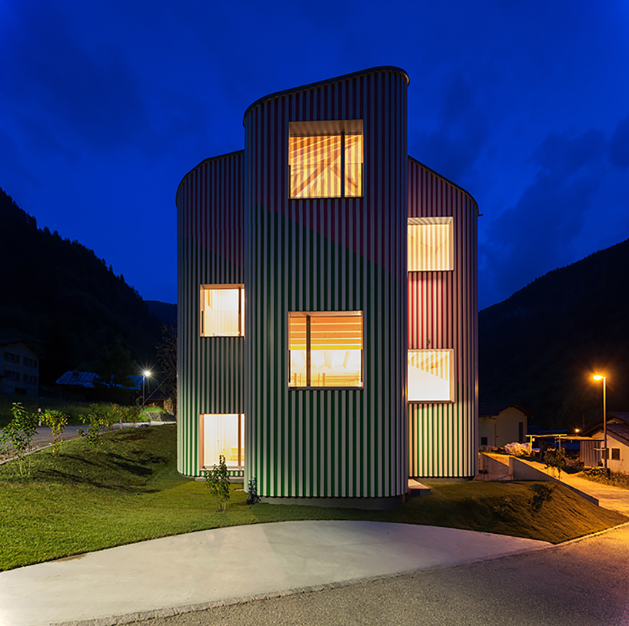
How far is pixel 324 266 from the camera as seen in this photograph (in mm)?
8430

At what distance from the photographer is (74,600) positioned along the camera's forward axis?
13.3 feet

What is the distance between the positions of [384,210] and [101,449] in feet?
34.0

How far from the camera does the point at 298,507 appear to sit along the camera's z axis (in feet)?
26.0

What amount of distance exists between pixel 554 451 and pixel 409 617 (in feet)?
94.2

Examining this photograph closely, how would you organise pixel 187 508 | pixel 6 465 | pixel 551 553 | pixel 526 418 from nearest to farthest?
pixel 551 553, pixel 187 508, pixel 6 465, pixel 526 418

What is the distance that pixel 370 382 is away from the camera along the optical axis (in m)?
8.16

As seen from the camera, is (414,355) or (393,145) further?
(414,355)

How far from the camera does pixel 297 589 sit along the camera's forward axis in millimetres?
4516

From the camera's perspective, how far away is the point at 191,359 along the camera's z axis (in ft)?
37.0

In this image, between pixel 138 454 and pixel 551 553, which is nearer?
pixel 551 553

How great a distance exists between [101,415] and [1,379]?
2884cm

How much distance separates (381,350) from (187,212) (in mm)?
6612

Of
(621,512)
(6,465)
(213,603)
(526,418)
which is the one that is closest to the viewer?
(213,603)

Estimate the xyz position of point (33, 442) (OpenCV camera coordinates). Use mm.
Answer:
(-9386, 4340, 15031)

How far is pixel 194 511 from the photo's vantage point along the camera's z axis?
764 centimetres

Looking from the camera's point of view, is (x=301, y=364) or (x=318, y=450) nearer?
(x=318, y=450)

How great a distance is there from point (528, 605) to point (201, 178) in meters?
10.8

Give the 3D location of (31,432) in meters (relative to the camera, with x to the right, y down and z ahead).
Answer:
(-6.66, 2.81, 10.60)

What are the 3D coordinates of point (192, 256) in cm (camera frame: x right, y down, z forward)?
(-312, -144, 1152)

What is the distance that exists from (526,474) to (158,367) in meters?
71.7

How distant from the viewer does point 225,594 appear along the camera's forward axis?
14.1ft

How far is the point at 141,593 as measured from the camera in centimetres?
425
